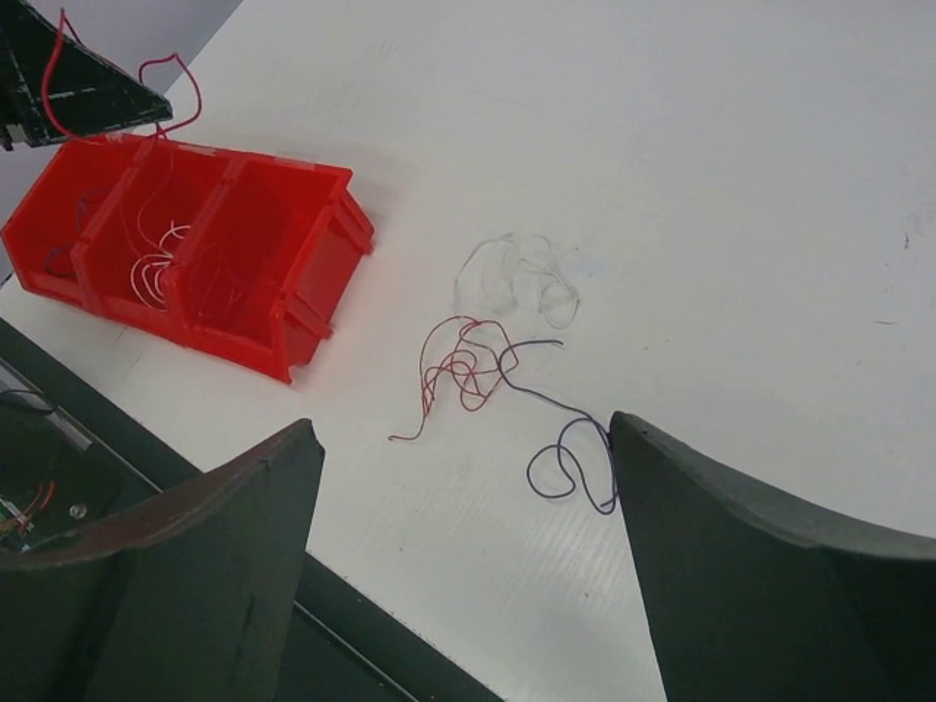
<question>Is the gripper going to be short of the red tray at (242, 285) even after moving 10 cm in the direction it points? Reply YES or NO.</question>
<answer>YES.</answer>
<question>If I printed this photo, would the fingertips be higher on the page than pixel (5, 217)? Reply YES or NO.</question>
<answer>NO.</answer>
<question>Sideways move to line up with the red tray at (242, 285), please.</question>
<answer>That's 0.214 m left.</answer>
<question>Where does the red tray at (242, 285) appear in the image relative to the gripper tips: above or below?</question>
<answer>In the image, the red tray at (242, 285) is above the gripper tips.</answer>
